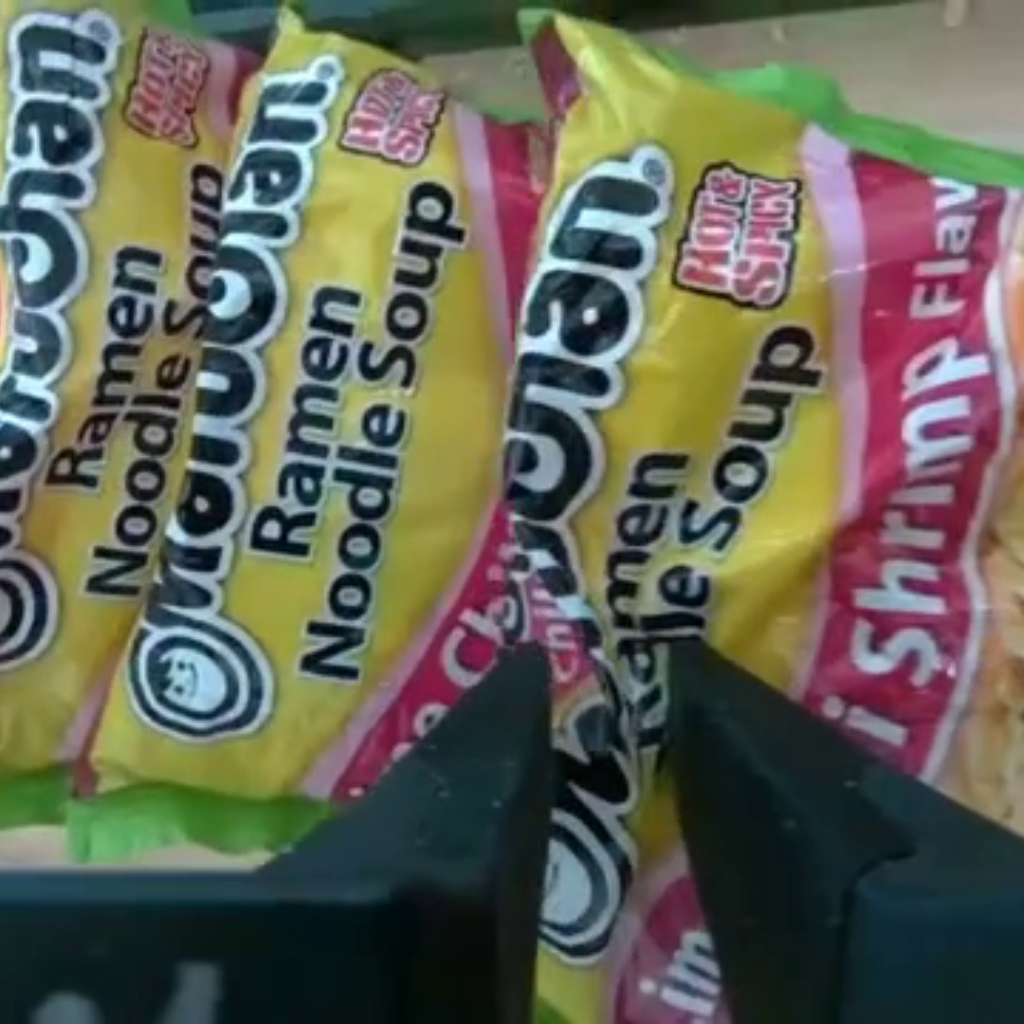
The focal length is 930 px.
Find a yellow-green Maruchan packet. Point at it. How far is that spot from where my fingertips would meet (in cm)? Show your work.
Where the fingertips would meet: at (625, 677), depth: about 10.9 cm
Yellow-green Maruchan packet: at (331, 610), depth: about 11.4 cm
Forward = object depth - fingertip depth = 11.4 - 10.9 = 0.5 cm
Right of the fingertips: about -3.6 cm
Down from the fingertips: about -0.7 cm
Straight-line distance = sqrt(forward^2 + right^2 + down^2) = sqrt(0.5^2 + (-3.6)^2 + (-0.7)^2) = 3.7 cm
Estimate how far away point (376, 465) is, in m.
0.11
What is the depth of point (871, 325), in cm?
9.7
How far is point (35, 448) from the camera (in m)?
0.13
